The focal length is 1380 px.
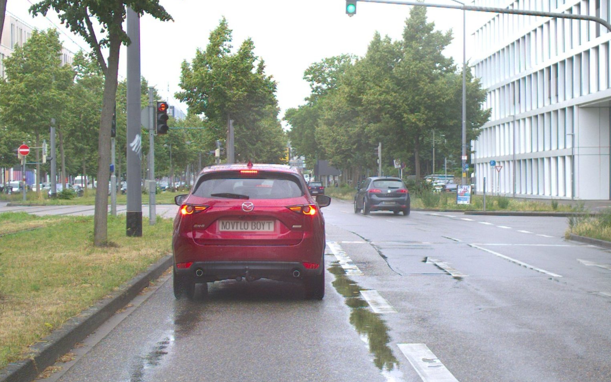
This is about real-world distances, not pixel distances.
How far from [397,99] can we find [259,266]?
62.1m

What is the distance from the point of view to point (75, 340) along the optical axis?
460 inches

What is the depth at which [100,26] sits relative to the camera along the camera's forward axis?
2450cm

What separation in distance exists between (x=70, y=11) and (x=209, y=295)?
9.15 meters

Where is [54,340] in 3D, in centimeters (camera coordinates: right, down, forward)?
(-208, 123, 1140)

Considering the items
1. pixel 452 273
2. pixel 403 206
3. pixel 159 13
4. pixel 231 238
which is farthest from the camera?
pixel 403 206

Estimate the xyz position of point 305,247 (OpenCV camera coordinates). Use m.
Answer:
(0.00, 0.65, 15.85)

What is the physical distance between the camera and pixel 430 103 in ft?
256

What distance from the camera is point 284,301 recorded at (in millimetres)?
16489

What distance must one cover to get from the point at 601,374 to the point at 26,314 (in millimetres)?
5573

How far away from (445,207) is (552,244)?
110 ft

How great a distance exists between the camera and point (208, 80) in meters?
78.6

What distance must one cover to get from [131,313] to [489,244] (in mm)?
17092

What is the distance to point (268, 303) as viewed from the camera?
1620cm

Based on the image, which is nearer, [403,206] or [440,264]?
[440,264]

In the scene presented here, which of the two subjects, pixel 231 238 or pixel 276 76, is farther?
pixel 276 76

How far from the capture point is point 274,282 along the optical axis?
16.0 meters

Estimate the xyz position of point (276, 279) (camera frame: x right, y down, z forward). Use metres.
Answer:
(-0.34, 1.03, 16.21)

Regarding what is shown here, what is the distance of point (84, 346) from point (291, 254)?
4.35m

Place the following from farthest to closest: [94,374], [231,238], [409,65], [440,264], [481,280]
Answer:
[409,65] → [440,264] → [481,280] → [231,238] → [94,374]

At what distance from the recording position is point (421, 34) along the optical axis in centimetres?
7959

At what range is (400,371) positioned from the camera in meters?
10.5
